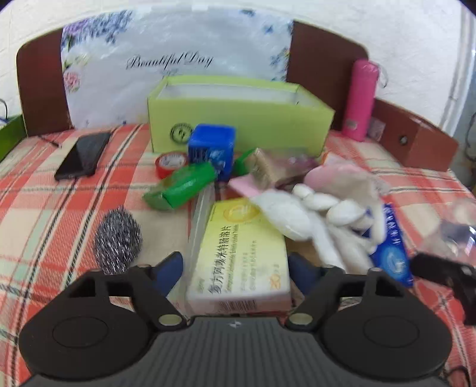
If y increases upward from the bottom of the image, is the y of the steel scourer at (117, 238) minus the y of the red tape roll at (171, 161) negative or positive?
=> negative
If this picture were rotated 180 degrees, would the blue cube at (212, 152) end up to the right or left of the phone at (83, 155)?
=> left
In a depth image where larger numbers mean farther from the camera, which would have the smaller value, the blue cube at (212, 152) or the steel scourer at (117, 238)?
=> the steel scourer
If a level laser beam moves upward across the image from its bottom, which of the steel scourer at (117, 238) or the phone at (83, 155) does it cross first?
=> the steel scourer
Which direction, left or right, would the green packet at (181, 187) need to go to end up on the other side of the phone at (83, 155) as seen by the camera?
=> left
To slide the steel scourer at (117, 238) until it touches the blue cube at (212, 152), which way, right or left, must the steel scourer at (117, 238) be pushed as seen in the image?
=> right
